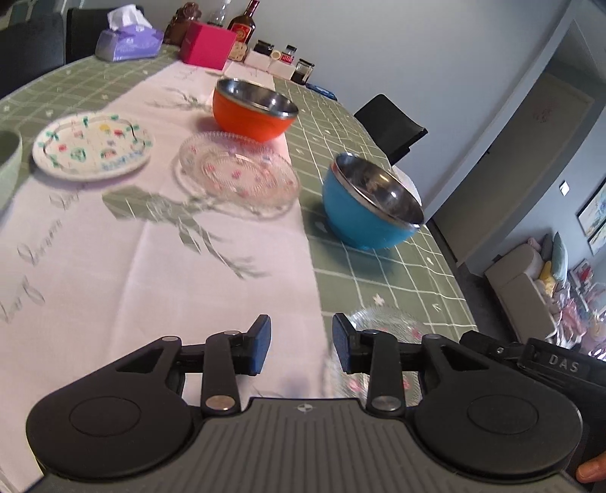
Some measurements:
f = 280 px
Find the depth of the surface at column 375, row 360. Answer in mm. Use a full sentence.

Seen from the camera, the surface at column 375, row 360 lies at a depth of 81 millimetres.

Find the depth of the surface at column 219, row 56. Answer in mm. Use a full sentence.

Seen from the camera, the surface at column 219, row 56 lies at a depth of 607 millimetres.

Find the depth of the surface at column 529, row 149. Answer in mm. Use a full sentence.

Seen from the camera, the surface at column 529, row 149 lies at a depth of 1800 millimetres.

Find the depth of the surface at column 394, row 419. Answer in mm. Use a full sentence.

Seen from the camera, the surface at column 394, row 419 lies at a depth of 53 millimetres.

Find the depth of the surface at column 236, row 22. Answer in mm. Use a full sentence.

Seen from the camera, the surface at column 236, row 22 lies at a depth of 745 millimetres.

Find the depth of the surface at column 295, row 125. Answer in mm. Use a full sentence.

Seen from the camera, the surface at column 295, row 125 lies at a depth of 542 millimetres.

